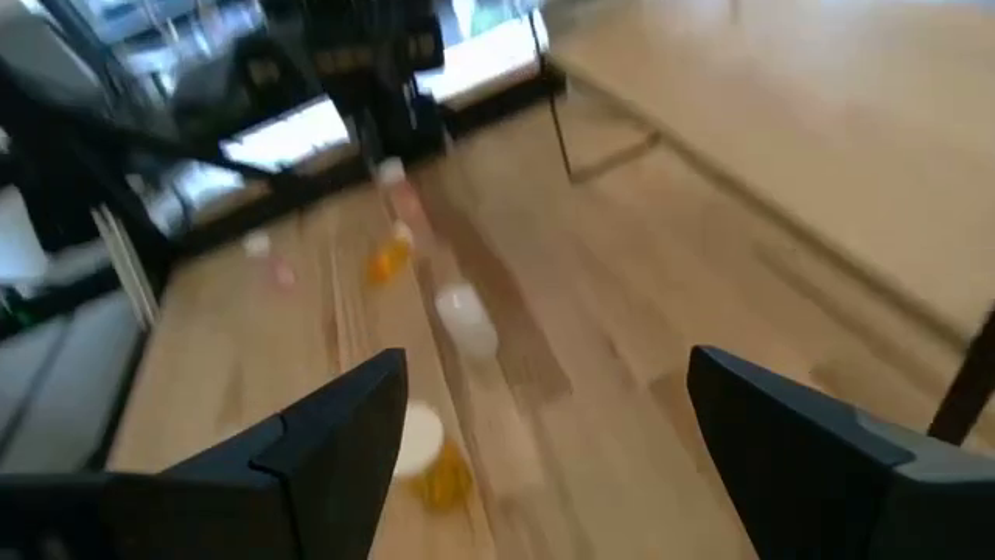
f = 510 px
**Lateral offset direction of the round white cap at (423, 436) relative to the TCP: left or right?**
left

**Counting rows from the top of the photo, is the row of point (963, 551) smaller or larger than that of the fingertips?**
larger

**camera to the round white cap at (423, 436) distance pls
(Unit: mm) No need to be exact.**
approx. 292 mm

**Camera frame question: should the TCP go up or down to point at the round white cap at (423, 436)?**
down

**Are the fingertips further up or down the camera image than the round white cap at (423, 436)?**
up

